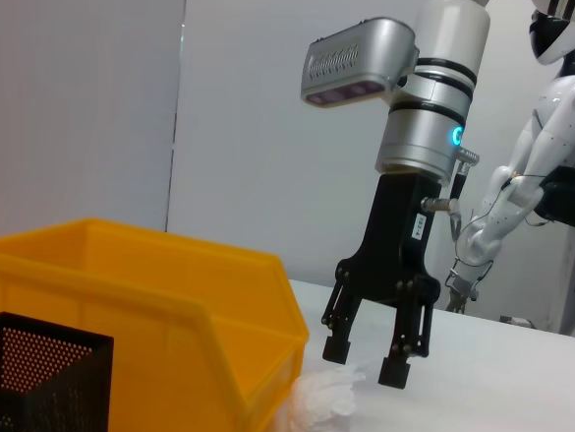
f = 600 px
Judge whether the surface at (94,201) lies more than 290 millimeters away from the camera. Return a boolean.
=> true
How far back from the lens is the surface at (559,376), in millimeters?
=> Depth: 626 millimeters.
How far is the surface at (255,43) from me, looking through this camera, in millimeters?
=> I'd say 835 millimeters.
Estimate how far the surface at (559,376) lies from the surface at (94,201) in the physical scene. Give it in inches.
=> About 21.5 inches apart.
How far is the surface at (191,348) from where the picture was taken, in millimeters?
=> 362 millimeters from the camera.
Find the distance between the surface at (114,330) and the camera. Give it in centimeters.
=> Close to 37.7 centimeters.
